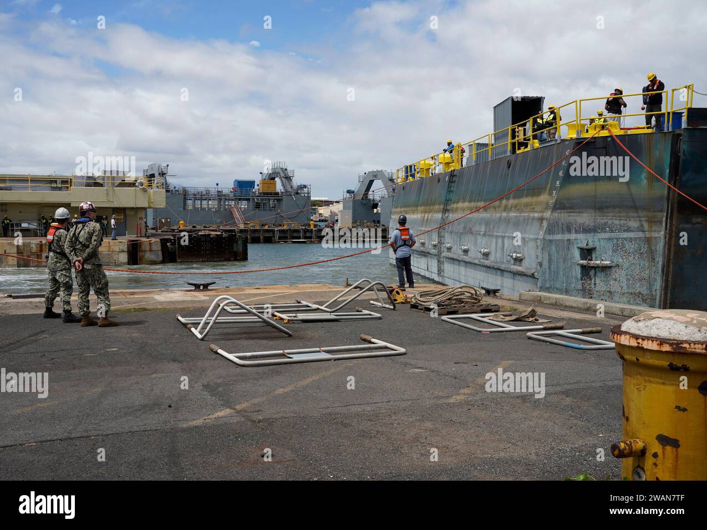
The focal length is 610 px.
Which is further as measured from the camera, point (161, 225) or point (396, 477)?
point (161, 225)

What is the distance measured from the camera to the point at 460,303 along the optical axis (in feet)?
38.6

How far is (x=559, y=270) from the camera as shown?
48.8 feet

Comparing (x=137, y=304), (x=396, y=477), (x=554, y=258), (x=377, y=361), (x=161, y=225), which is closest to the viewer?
(x=396, y=477)

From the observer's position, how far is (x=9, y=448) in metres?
4.38

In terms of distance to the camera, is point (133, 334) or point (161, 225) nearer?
point (133, 334)

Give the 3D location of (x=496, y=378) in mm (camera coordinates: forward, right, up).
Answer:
(6462, 1507, -1195)

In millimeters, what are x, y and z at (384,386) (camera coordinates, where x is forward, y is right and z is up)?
(6181, 313, -1227)

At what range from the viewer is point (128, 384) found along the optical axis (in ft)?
20.4

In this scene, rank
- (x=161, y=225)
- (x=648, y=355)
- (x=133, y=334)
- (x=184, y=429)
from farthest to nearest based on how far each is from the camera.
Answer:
(x=161, y=225) > (x=133, y=334) > (x=184, y=429) > (x=648, y=355)

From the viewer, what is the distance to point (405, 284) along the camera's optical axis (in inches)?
683

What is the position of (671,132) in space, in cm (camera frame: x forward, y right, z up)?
(1321, 685, 286)

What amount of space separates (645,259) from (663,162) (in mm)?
2127

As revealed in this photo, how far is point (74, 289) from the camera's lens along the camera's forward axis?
2280 cm

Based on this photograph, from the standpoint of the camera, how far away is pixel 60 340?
8.54 metres

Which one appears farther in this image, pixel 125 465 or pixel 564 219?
pixel 564 219

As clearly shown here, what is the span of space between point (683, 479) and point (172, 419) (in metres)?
3.71

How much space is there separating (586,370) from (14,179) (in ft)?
151

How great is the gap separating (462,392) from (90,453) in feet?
10.9

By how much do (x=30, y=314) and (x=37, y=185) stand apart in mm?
37112

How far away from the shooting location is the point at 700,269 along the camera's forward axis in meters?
13.1

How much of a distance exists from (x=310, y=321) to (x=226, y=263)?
33.0m

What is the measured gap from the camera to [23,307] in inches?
475
